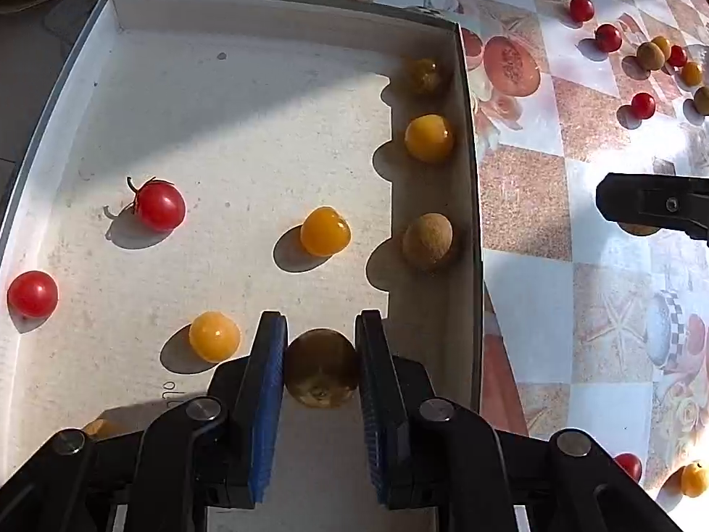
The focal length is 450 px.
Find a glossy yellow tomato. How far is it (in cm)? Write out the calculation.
Pixel: (323, 232)
Opposite edges: (306, 251), (341, 216)
Span in the image = sqrt((341 - 306)**2 + (251 - 216)**2) = 49 px
Real span ~ 2.1 cm
Distance from the camera = focal length * real span / span in the image = 450 * 2.1 / 49 = 19.3 cm
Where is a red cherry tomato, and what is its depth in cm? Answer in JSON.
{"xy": [33, 294], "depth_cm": 16.5}
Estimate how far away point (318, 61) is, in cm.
24.7
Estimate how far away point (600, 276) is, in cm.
21.1
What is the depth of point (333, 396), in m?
0.109
